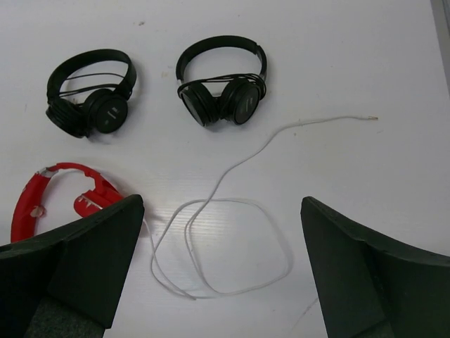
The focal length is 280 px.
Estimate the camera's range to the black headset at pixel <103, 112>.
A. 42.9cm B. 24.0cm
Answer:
A
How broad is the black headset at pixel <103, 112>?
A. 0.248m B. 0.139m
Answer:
B
